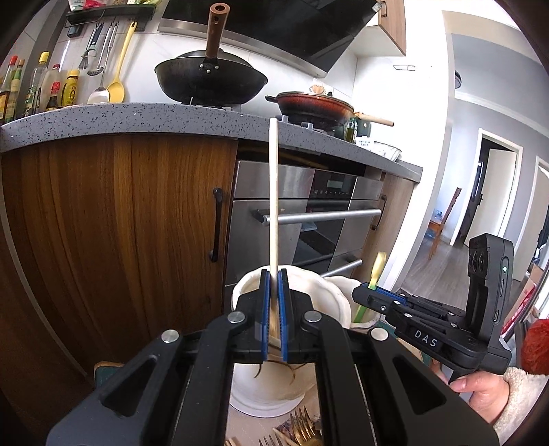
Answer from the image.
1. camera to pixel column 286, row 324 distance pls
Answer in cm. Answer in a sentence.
It's 7.4 cm away.
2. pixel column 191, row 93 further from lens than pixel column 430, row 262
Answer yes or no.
no
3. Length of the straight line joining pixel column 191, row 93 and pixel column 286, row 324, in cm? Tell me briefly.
~58.6 cm
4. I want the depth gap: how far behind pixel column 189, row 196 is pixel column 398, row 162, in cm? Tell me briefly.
65.8 cm behind.
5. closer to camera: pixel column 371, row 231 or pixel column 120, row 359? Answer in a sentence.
Pixel column 120, row 359 is nearer.
